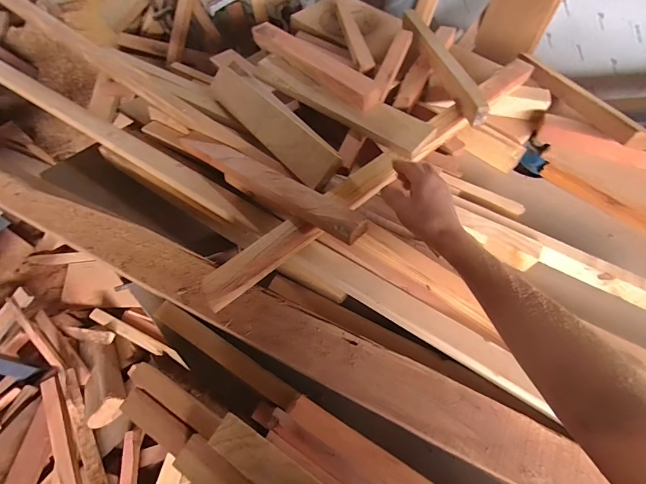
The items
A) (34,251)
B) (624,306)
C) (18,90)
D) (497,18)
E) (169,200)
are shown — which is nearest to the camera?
(624,306)

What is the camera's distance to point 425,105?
2.648 ft

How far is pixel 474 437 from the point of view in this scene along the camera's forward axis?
432 mm

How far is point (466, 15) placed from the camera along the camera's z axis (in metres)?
1.671

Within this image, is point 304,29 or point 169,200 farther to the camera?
point 304,29

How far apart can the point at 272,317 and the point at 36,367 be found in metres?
1.219

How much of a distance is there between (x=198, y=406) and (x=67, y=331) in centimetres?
116.1

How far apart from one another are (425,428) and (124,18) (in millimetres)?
1942

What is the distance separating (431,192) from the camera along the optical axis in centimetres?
43.5

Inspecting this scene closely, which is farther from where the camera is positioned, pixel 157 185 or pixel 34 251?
pixel 34 251

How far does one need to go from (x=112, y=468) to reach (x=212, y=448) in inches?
38.02

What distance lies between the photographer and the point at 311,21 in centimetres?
103.3

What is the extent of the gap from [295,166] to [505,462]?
0.532 metres

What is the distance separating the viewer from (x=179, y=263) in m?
0.563

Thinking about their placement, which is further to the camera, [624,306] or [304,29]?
[304,29]

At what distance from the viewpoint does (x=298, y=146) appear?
62.3 centimetres

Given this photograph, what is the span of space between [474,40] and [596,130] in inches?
40.29

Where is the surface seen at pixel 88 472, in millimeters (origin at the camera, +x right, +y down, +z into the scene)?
(-708, 695, 1032)

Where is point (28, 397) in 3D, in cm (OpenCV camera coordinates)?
(-99.4, 52.4, 115.3)

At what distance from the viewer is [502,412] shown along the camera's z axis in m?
0.445

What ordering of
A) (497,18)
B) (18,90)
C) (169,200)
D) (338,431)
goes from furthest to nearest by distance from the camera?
(497,18) > (18,90) > (169,200) > (338,431)

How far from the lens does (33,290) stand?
4.875 feet

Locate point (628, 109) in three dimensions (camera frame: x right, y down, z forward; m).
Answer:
(1.171, -0.506, 1.309)
